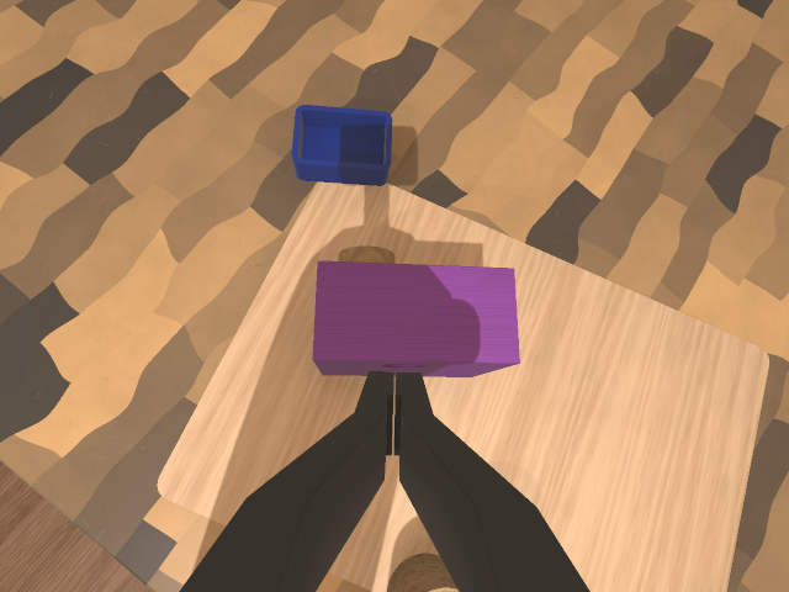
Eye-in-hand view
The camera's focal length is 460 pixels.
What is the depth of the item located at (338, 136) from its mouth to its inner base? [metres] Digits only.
0.02
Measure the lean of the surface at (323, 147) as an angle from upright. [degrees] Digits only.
90
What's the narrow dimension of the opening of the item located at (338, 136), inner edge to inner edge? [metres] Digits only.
0.04
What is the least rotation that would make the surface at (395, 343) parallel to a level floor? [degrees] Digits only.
0
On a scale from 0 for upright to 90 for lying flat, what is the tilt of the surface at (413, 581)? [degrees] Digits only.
1
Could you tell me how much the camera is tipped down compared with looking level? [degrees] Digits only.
75
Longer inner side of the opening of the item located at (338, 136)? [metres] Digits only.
0.06
